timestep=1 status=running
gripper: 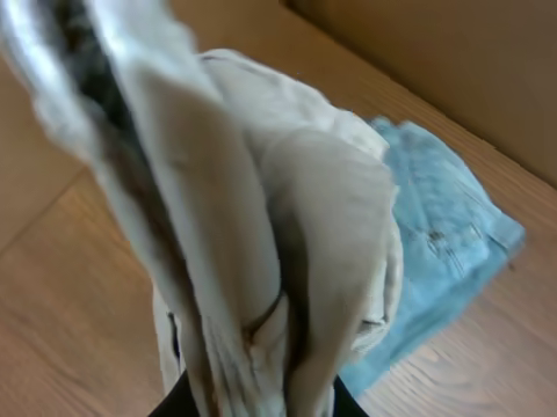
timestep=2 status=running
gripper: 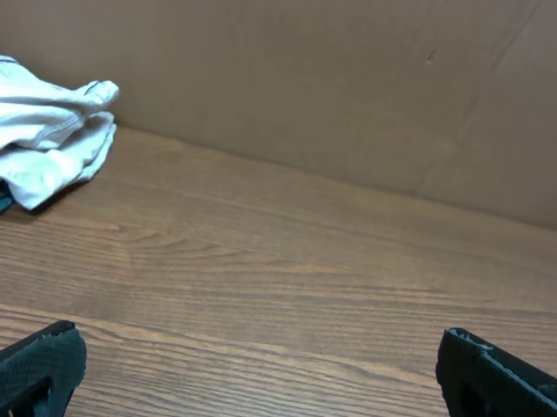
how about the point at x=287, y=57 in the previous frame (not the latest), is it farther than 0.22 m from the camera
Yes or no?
Yes.
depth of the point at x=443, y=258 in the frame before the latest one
~0.414 m.
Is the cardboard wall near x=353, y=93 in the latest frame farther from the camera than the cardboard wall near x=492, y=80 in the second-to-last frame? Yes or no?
Yes.
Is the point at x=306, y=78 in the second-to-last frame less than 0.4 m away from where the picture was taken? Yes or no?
No.
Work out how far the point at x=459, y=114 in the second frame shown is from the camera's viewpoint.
~0.594 m.
